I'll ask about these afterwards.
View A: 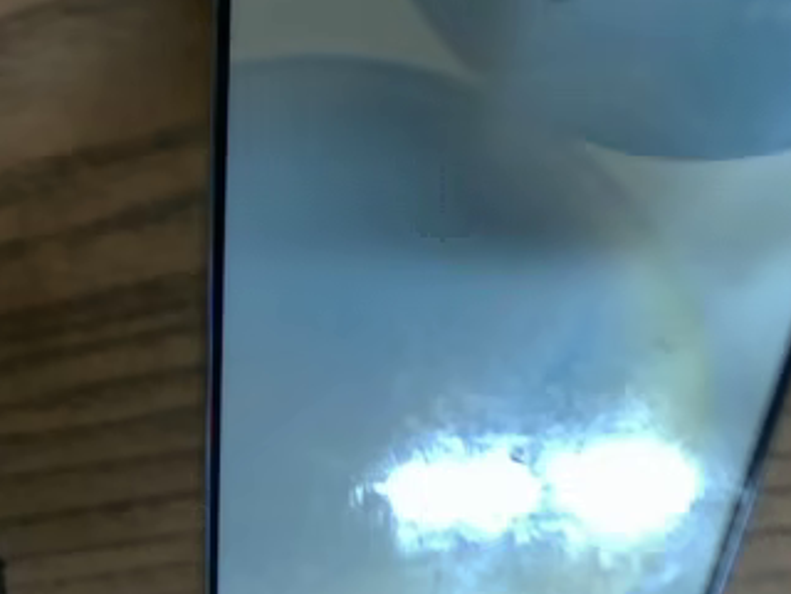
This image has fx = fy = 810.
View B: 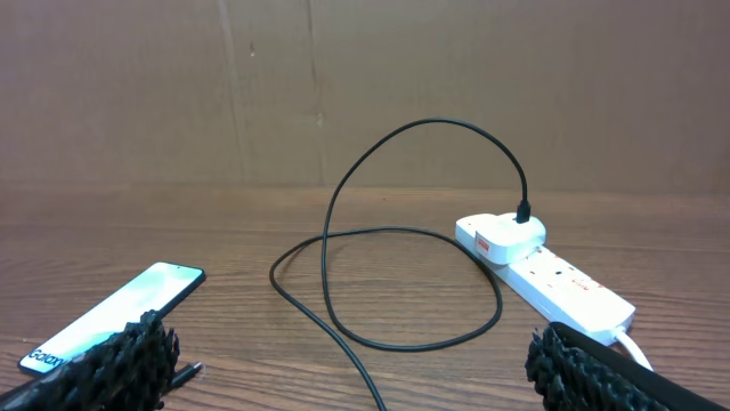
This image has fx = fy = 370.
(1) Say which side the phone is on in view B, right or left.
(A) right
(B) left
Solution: B
